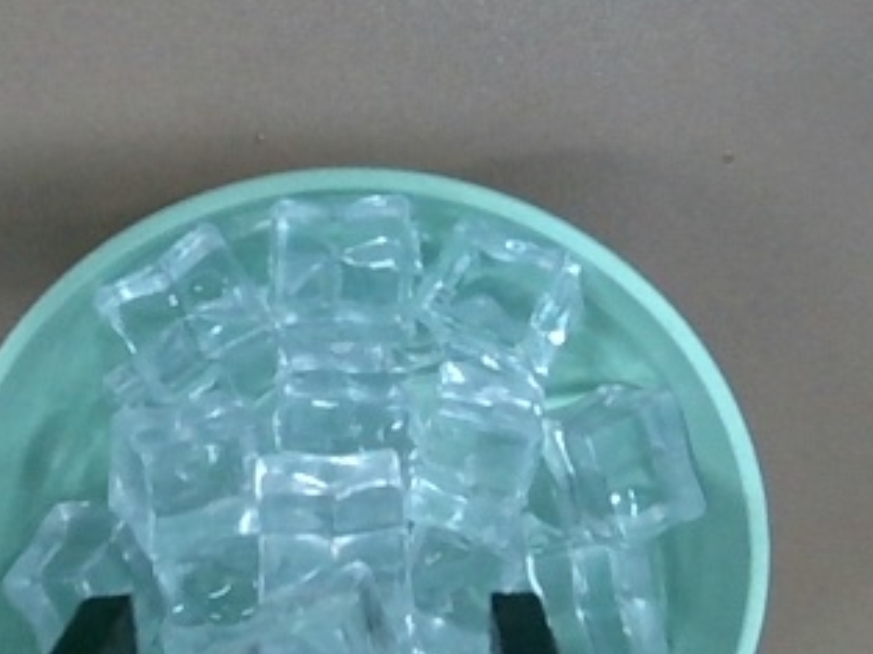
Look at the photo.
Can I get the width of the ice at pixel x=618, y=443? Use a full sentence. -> The estimated width of the ice at pixel x=618, y=443 is 23 millimetres.
